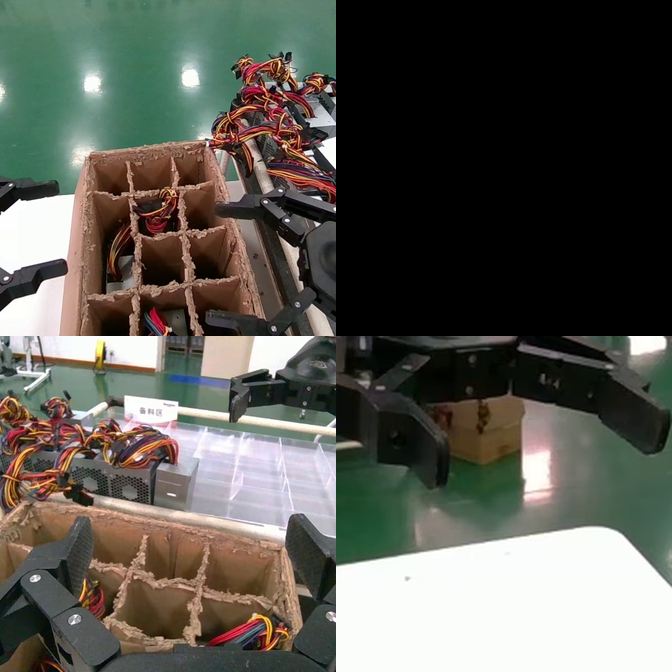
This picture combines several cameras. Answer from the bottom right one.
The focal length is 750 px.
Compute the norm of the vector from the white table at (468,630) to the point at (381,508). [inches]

66.2 in

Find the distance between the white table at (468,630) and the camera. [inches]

36.2 in

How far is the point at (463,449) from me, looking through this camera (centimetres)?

293.6 cm

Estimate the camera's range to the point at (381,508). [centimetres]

255.2 cm

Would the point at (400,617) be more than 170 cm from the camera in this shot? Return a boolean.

false

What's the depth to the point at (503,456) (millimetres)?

2952 mm

